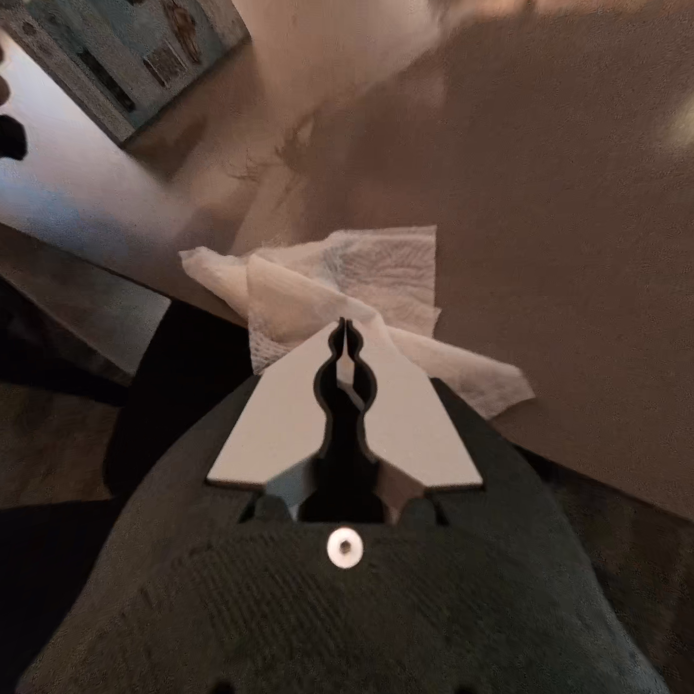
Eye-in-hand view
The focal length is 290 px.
Checking: how far is pixel (668, 100) from my camera right now?
(A) 182 millimetres
(B) 288 millimetres
(A)
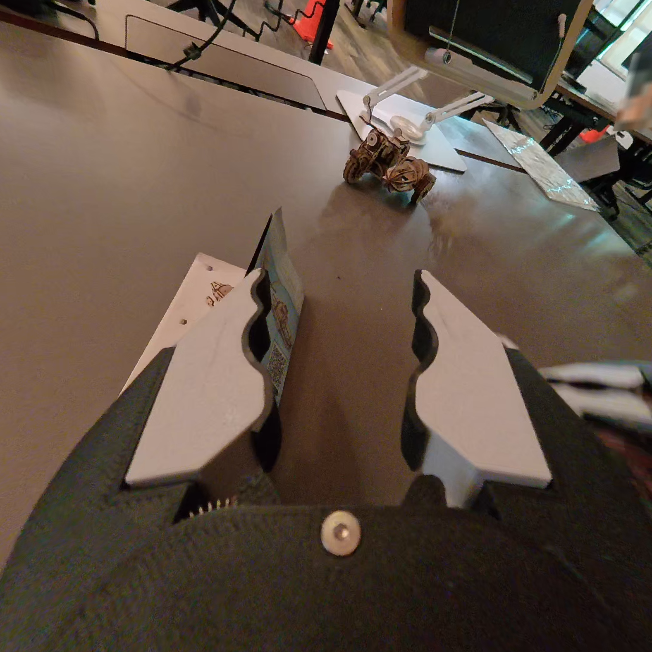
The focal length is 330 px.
Checking: how far is pixel (605, 294) from my camera right now?
(A) 512 millimetres
(B) 1070 millimetres
(A)
